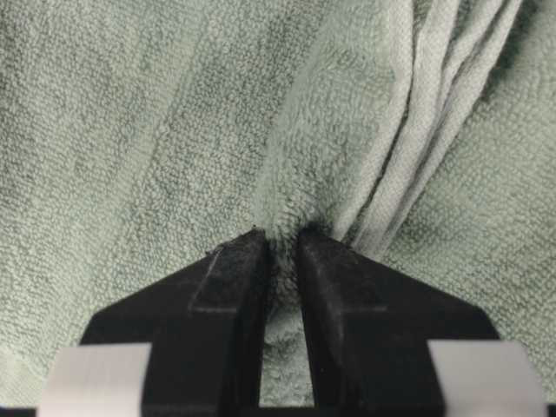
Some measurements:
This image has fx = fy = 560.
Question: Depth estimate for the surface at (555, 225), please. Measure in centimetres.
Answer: About 17.6 centimetres.

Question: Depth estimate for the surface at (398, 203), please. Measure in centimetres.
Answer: About 17.0 centimetres.

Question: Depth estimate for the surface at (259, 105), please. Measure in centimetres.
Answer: About 18.0 centimetres.

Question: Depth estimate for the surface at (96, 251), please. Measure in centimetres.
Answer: About 18.9 centimetres.

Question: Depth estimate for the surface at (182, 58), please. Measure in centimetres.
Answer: About 18.1 centimetres.

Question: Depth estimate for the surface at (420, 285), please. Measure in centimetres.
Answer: About 10.2 centimetres.

